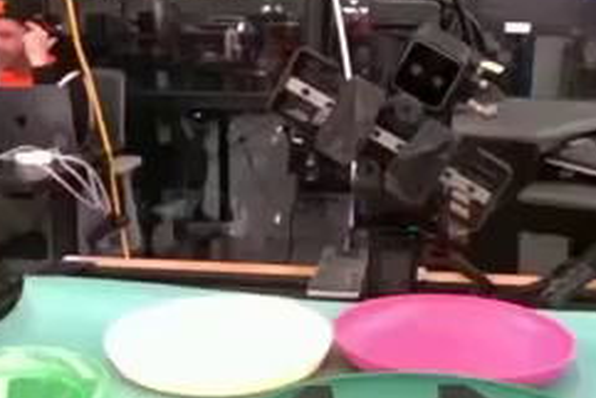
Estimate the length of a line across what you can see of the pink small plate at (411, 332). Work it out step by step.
Actual size: about 18.9 cm
Edge pixels: (337, 325), (574, 347)
Apparent size = sqrt((574 - 337)^2 + (347 - 325)^2) = 238 px
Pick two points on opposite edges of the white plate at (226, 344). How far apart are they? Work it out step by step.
Actual size: about 18.0 cm
Edge pixels: (105, 346), (330, 346)
Apparent size = 330 - 105 = 225 px
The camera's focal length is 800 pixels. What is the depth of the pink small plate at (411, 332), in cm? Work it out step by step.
Distance from the camera = focal length * actual size / apparent size = 800 * 18.9 / 238 = 63.5 cm
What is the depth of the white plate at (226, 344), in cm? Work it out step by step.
Distance from the camera = focal length * actual size / apparent size = 800 * 18.0 / 225 = 64.0 cm
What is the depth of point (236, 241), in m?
3.660
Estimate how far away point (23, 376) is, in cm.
60.1
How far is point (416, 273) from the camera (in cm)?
78.2
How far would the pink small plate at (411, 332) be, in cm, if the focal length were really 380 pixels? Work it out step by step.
Distance from the camera = focal length * actual size / apparent size = 380 * 18.9 / 238 = 30.2 cm
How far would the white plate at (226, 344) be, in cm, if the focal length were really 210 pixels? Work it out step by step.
Distance from the camera = focal length * actual size / apparent size = 210 * 18.0 / 225 = 16.8 cm
